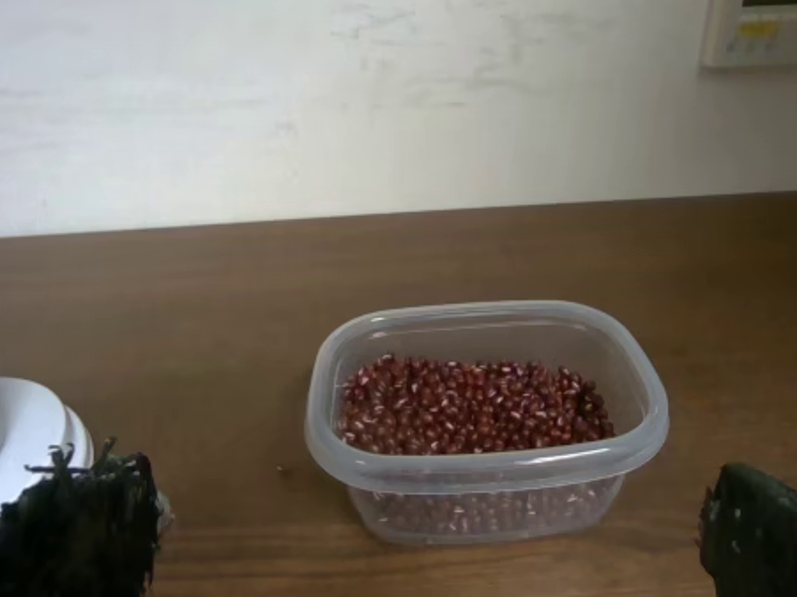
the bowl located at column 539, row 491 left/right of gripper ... right
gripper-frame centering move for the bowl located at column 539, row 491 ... right by 4.3 centimeters, down by 11.5 centimeters
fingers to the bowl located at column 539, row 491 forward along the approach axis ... 11.4 centimeters
